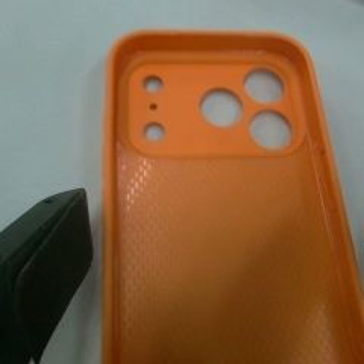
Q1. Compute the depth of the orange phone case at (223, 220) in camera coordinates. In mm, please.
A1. 112

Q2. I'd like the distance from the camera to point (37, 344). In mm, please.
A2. 65

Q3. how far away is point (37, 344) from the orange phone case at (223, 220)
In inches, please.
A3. 2.6

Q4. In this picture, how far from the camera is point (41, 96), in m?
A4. 0.126

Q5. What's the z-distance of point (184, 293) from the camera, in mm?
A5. 103

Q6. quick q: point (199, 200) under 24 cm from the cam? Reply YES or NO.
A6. YES

